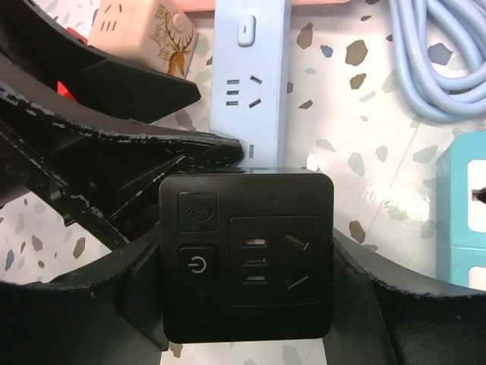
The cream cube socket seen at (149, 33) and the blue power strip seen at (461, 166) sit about 21.1 cm from each other.
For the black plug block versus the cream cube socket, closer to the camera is the black plug block.
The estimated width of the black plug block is 5.8 cm.
